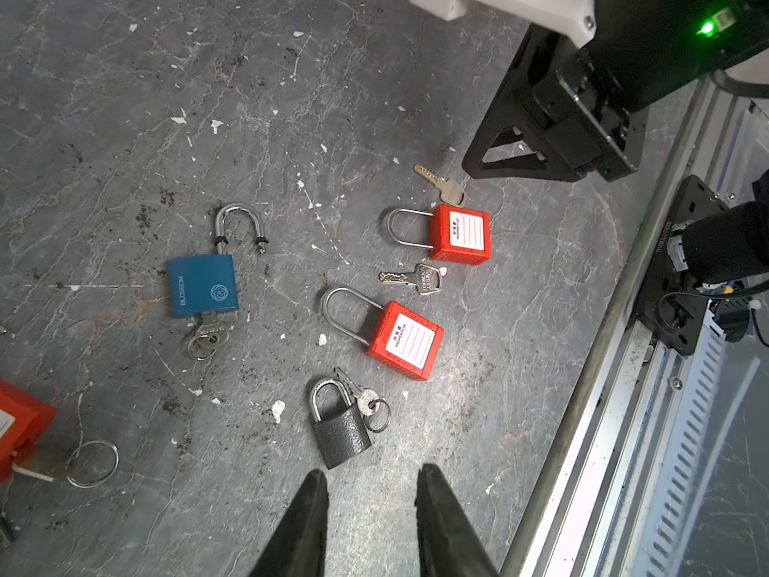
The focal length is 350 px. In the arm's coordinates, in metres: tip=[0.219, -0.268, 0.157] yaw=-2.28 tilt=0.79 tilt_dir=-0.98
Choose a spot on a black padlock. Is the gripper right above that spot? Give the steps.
Black padlock: at (339, 429)
Going straight down, the gripper lands at: (310, 441)
Error right in the image ~ 0.017 m
Error up in the image ~ 0.007 m
Image right, in the arm's axes = (cos(yaw), sin(yaw)) = (cos(-2.28), sin(-2.28)) = (-0.651, -0.759)
Image up, in the arm's axes = (-sin(yaw), cos(yaw)) = (0.759, -0.651)
Move = error right * image right + error up * image up = 0.017 * (-0.651, -0.759) + 0.007 * (0.759, -0.651) = (-0.006, -0.017) m
Target = tip + move = (0.219, -0.268) + (-0.006, -0.017) = (0.213, -0.285) m
Distance to move = sqrt((-0.006)**2 + (-0.017)**2) = 0.018 m
Lined up (within 0.02 m)? 0.018 < 0.02, so yes
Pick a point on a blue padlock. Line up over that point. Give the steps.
Blue padlock: at (202, 284)
Going straight down, the gripper lands at: (310, 441)
Error right in the image ~ -0.073 m
Error up in the image ~ 0.089 m
Image right, in the arm's axes = (cos(yaw), sin(yaw)) = (cos(-2.28), sin(-2.28)) = (-0.651, -0.759)
Image up, in the arm's axes = (-sin(yaw), cos(yaw)) = (0.759, -0.651)
Move = error right * image right + error up * image up = -0.073 * (-0.651, -0.759) + 0.089 * (0.759, -0.651) = (0.115, -0.003) m
Target = tip + move = (0.219, -0.268) + (0.115, -0.003) = (0.334, -0.271) m
Distance to move = sqrt(0.115**2 + (-0.003)**2) = 0.115 m
Lined up before moving (within 0.02 m)? 0.115 >= 0.02, so no
